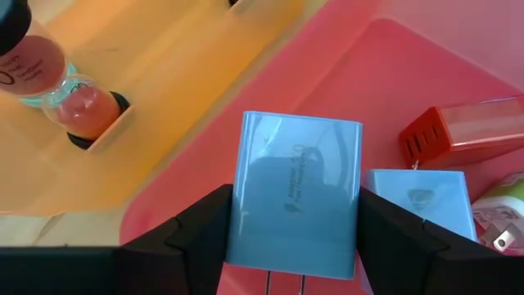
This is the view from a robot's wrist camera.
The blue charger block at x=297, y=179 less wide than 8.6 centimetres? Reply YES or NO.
YES.

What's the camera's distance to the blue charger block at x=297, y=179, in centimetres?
Approx. 9.2 centimetres.

